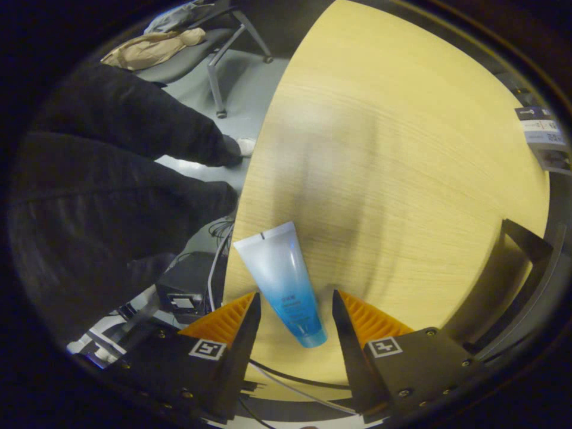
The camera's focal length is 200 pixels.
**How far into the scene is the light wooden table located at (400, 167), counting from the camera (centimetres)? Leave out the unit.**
14.4

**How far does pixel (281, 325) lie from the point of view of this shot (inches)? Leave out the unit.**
6.7

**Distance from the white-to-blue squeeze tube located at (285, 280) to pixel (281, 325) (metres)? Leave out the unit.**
0.081

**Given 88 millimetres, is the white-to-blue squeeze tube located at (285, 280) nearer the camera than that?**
no

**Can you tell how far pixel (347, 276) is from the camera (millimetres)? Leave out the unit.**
157

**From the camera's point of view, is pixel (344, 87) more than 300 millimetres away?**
no

